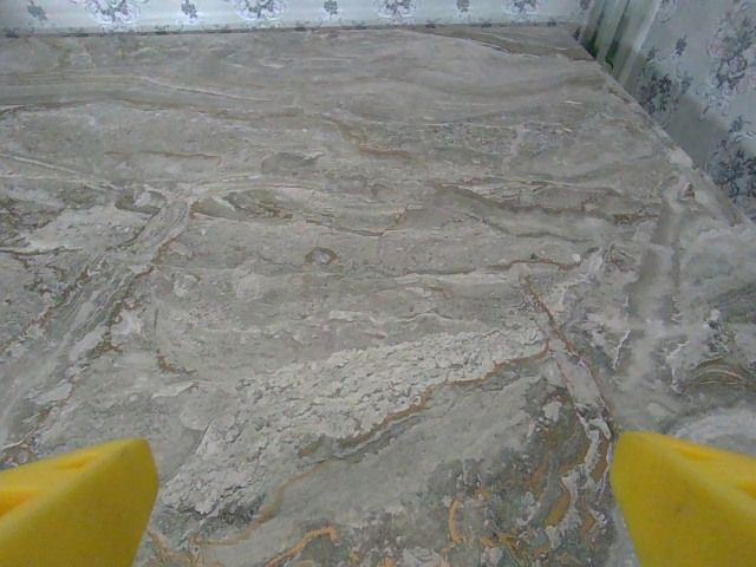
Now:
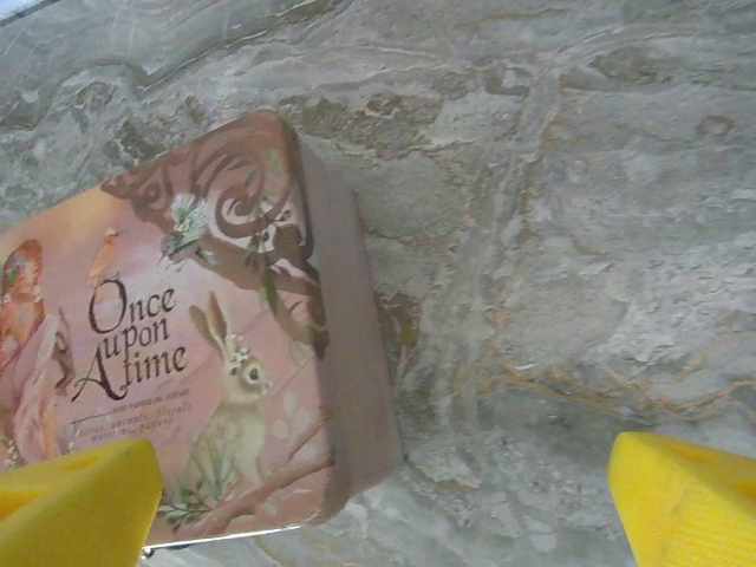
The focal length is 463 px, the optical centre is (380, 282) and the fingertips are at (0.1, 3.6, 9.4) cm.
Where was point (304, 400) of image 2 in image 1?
out of view
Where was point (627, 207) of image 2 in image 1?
[228, 322]
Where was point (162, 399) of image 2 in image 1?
out of view
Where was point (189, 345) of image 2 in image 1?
out of view
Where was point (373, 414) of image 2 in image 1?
out of view
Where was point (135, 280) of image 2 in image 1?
out of view
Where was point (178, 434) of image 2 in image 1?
out of view
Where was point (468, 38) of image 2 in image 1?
[115, 163]
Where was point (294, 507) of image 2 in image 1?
out of view
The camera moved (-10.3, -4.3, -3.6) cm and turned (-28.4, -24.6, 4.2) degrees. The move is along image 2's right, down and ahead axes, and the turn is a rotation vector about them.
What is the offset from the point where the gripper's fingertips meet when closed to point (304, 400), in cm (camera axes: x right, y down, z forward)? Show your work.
Match in image 1: out of view, so can't triangulate
Depth by eye ≈ 17.5 cm
Right of the camera = (x - centre x) · depth / focal length = (304 - 380) · 17.5 / 463 = -2.9 cm
Down from the camera = (y - centre y) · depth / focal length = (400 - 282) · 17.5 / 463 = 4.5 cm
From the fingertips = (right, down, depth) - fingertips = (-2.9, 4.5, 17.5) - (0.1, 3.6, 9.4) = (-3.0, 0.9, 8.1) cm
If I closed now, would that point be between the fingertips? no
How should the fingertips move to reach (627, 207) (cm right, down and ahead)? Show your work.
Match in image 1: (228, 322)
Lens distortion: small
Corrected for the turn = (228, 322) rotated by (28.4, 24.6, -4.2) degrees = (427, 85)
Parallax in x = 427 - 627 = -200 px
Pixels from centre = 427 - 380 = 47 px
Depth = (focal length · move right - pixels from centre · move ahead) / parallax = (463 · (-10.3) - 47 · (-3.6)) / (-200) = (-4768.9 - (-169.2)) / (-200) = -4599.7 / (-200) = 23.0 cm
Right of the camera = (x - centre x) · depth / focal length = (627 - 380) · 23.0 / 463 = 12.3 cm
Down from the camera = (y - centre y) · depth / focal length = (207 - 282) · 23.0 / 463 = -3.7 cm
From the fingertips = (right, down, depth) - fingertips = (12.3, -3.7, 23.0) - (0.1, 3.6, 9.4) = (12.2, -7.3, 13.6) cm
If I closed now, would that point be between the fingertips? no
